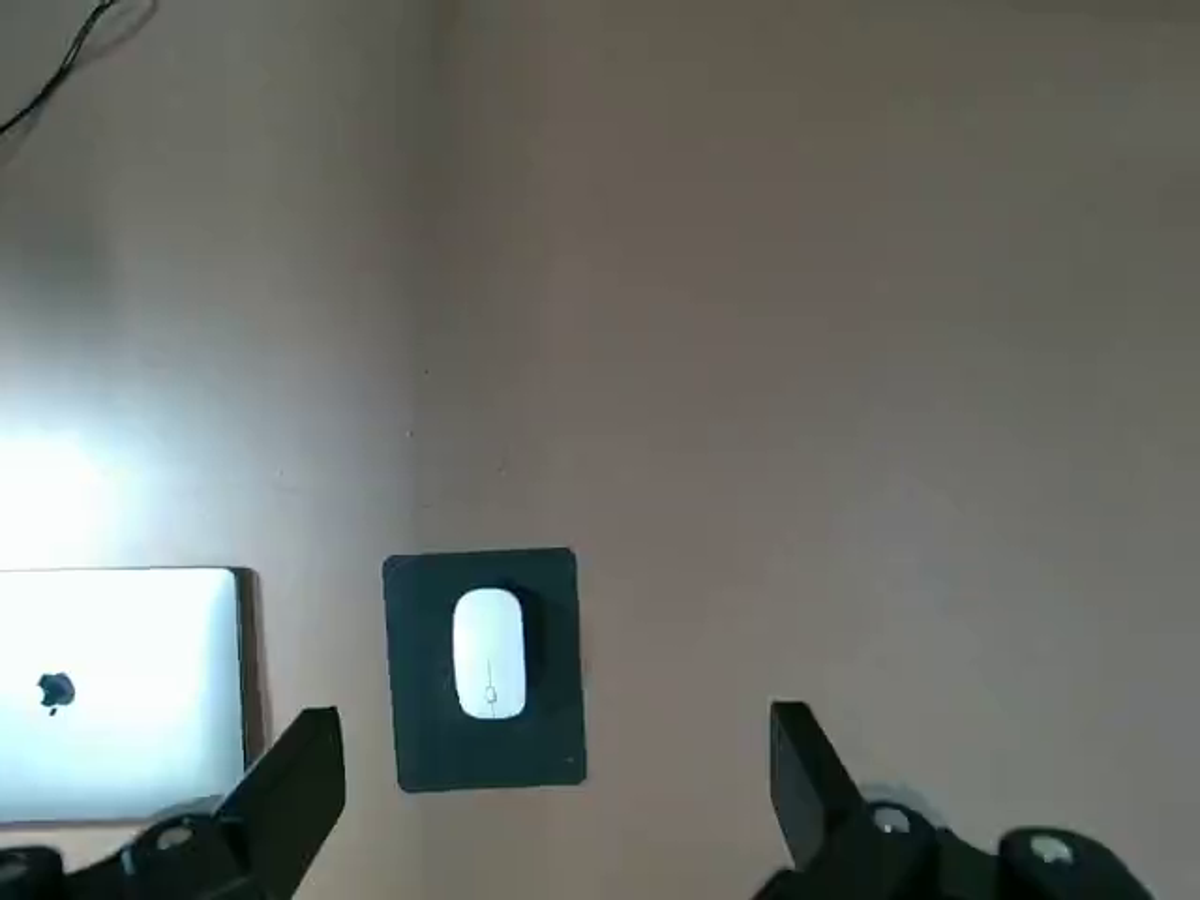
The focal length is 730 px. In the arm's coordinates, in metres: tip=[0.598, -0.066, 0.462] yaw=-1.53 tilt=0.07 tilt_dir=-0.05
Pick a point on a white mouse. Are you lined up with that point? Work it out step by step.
White mouse: pixel (490, 627)
Where the gripper would land: (591, 492)
Error right in the image ≈ -0.081 m
Error up in the image ≈ -0.104 m
Image right, in the arm's axes = (cos(yaw), sin(yaw)) = (cos(-1.53), sin(-1.53)) = (0.041, -0.999)
Image up, in the arm's axes = (-sin(yaw), cos(yaw)) = (0.999, 0.041)
Move = error right × image right + error up × image up = -0.081 × (0.041, -0.999) + (-0.104) × (0.999, 0.041) = (-0.107, 0.077) m
Target = tip + move = (0.598, -0.066) + (-0.107, 0.077) = (0.491, 0.011) m
Distance to move = √((-0.107)² + 0.077²) = 0.132 m
Lined up (within 0.02 m)? 0.132 ≥ 0.02, so no
